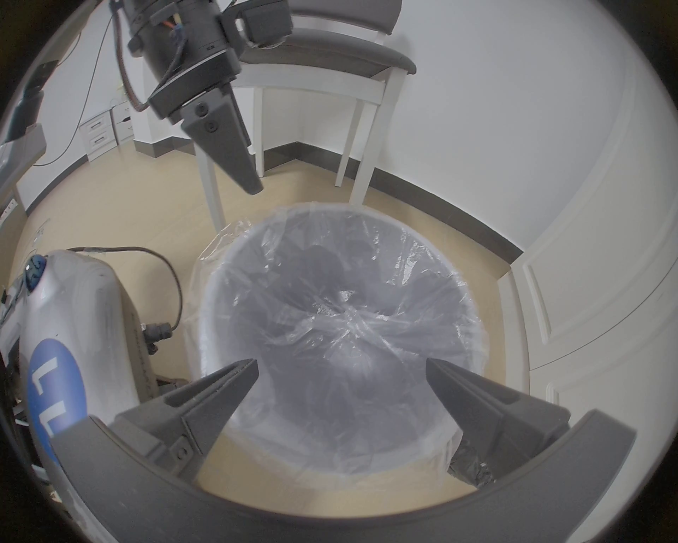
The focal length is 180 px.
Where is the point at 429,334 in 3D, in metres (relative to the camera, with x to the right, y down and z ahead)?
(0.093, 0.063, 0.173)

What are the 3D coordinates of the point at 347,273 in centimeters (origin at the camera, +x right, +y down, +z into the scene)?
(1.0, 0.1, 21.6)

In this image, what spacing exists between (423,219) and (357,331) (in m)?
0.680

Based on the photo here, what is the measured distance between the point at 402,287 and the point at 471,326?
8.5cm

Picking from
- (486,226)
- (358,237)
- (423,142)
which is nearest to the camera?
(358,237)

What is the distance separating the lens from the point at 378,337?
0.197 m

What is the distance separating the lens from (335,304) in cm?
22.0

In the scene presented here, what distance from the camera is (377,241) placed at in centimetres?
20.5

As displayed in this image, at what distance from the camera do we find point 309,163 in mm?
822

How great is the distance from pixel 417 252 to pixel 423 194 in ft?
2.189

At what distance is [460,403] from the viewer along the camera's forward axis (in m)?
0.058

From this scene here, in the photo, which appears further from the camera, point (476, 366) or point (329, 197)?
point (329, 197)

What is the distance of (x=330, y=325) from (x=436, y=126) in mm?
759

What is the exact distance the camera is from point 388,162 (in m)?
0.686

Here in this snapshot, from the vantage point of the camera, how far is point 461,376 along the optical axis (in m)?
0.064

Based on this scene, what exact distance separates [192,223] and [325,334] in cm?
53.5

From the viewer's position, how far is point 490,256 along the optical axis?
68.7 centimetres

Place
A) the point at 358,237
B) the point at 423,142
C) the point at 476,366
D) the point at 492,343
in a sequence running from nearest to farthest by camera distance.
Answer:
1. the point at 476,366
2. the point at 358,237
3. the point at 492,343
4. the point at 423,142

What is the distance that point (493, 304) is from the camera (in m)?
0.510

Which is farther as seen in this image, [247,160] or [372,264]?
[372,264]

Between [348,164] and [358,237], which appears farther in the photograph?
[348,164]

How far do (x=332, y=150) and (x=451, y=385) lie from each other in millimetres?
916

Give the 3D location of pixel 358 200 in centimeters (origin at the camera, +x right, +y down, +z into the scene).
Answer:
(4.3, -15.8, 38.2)
